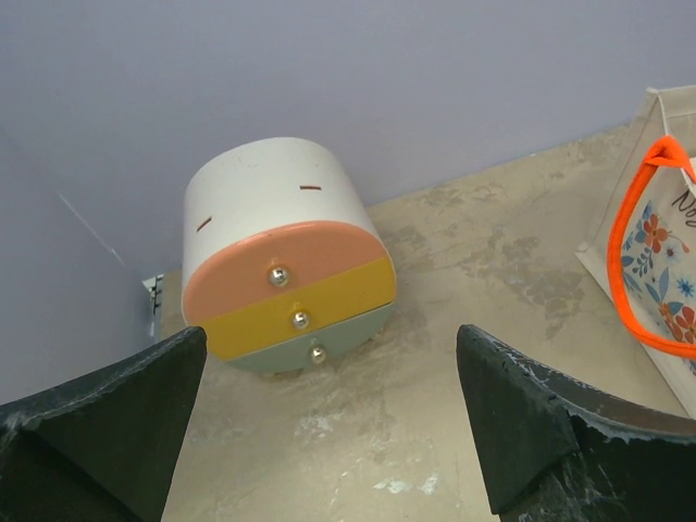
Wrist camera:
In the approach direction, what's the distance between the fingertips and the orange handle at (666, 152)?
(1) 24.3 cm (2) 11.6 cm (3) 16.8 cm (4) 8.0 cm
1
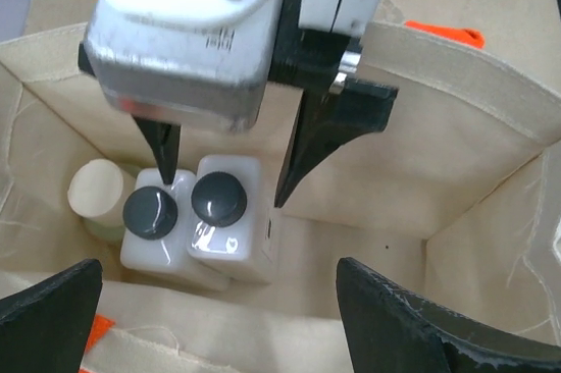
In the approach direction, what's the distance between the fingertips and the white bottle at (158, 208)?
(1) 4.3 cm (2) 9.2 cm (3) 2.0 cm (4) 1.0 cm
2
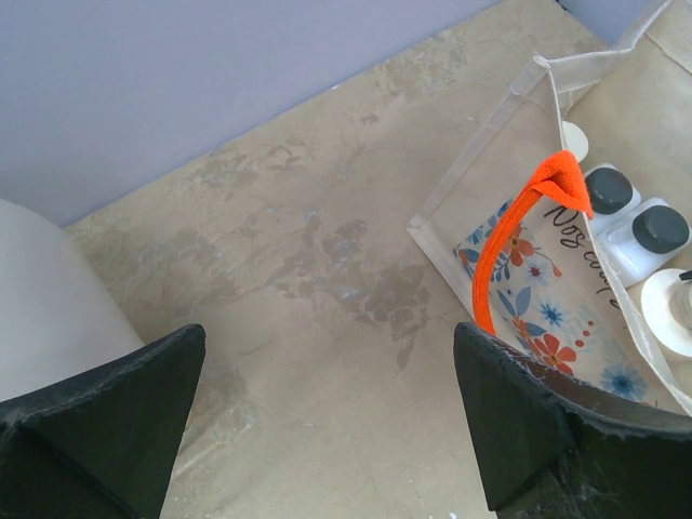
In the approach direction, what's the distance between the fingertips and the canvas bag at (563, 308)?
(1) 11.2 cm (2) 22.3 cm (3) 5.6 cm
1
